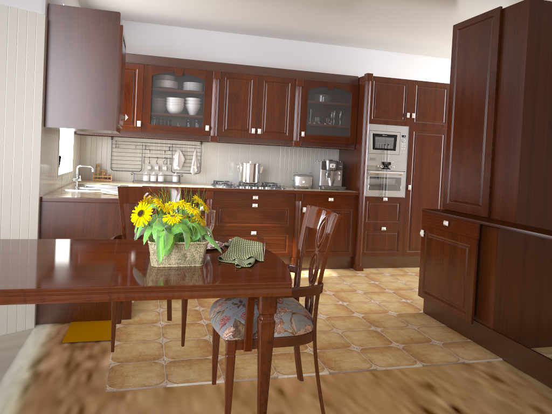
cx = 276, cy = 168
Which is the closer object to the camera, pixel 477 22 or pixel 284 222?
pixel 477 22

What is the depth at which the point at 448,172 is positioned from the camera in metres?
3.61

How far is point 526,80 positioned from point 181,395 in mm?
2657

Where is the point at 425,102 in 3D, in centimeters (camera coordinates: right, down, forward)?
(161, -72, 514)

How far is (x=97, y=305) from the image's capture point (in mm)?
3137

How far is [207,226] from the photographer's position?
1956 mm

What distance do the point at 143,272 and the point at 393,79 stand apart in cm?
410

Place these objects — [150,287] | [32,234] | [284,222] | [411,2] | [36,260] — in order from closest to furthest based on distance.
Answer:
[150,287]
[36,260]
[32,234]
[411,2]
[284,222]

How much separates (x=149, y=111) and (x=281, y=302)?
3149 mm

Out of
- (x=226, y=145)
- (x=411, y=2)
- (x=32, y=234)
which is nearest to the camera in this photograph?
(x=32, y=234)

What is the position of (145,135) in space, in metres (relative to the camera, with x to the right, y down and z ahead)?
(-1.23, -0.32, 4.51)

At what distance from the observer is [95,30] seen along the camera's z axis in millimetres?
3088

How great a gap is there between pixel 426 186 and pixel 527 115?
7.52 feet

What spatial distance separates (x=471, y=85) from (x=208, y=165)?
2794 millimetres

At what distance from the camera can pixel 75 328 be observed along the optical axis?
2.99 m

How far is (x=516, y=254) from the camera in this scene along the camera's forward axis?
2.97 meters

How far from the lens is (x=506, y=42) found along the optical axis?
3.10 m

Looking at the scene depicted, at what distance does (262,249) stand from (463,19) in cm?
335

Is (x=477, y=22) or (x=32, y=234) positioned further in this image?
(x=477, y=22)

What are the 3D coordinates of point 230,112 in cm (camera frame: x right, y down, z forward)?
(-45, -55, 470)

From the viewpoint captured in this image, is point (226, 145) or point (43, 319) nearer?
point (43, 319)

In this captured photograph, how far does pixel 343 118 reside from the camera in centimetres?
502

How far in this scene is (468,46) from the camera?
135 inches
